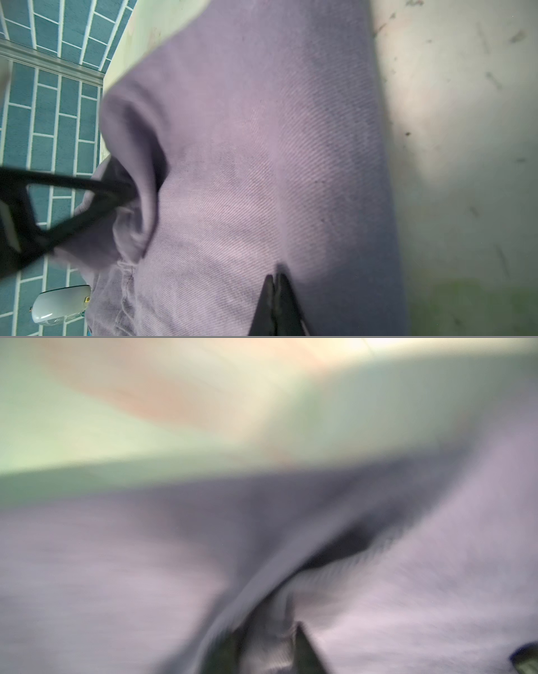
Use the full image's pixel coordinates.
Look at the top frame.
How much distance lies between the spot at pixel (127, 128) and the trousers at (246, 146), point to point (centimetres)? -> around 9.9 cm
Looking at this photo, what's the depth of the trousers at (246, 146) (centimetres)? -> around 10.2 cm
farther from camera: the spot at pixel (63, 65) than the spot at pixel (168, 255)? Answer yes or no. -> yes
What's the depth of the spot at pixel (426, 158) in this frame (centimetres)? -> around 6.7 cm
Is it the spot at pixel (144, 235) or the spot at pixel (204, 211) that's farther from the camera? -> the spot at pixel (144, 235)
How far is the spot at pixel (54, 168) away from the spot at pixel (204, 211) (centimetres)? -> around 65.9 cm
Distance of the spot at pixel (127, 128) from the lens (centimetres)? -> around 13.7 cm
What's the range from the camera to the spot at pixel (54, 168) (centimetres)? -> around 50.2 cm
